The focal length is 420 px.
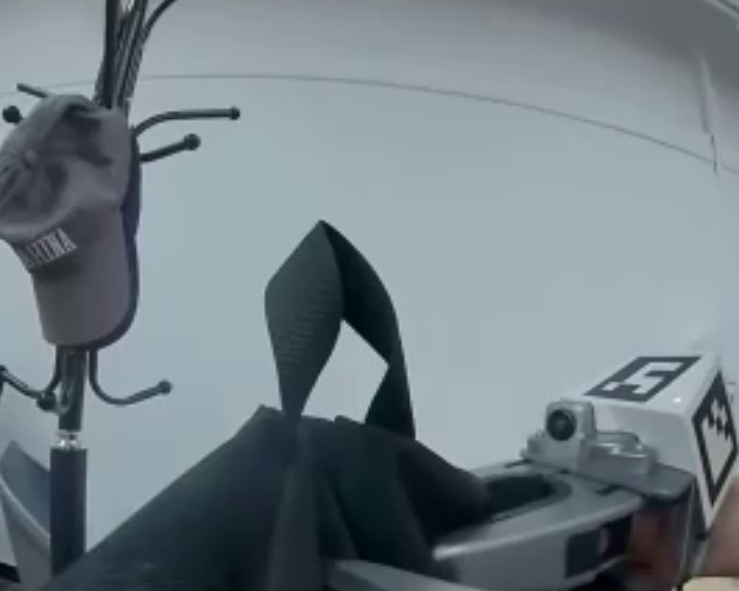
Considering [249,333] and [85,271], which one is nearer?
[85,271]

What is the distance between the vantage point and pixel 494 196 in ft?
5.277

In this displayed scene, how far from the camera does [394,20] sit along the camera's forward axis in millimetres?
1625

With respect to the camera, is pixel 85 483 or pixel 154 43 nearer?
pixel 85 483

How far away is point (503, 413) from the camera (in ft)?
5.051

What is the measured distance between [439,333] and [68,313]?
4.246 feet

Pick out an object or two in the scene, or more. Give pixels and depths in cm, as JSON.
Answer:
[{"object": "grey cap", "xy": [59, 216], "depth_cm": 34.1}]

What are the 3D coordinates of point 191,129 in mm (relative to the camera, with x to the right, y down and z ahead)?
(-654, -654, 1472)

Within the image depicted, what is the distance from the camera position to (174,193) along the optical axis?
4.703 feet

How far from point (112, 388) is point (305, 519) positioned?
60.96 inches

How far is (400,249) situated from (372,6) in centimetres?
103.6

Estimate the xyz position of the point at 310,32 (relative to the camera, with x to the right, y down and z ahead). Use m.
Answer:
(-0.195, -1.068, 1.572)

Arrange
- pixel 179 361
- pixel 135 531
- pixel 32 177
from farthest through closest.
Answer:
pixel 179 361 → pixel 32 177 → pixel 135 531

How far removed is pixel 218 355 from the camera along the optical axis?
139.3 cm

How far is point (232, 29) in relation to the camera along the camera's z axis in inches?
60.41

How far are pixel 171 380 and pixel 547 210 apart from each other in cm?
155.3

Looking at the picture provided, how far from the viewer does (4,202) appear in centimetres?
31.3

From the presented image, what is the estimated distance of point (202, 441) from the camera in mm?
1350
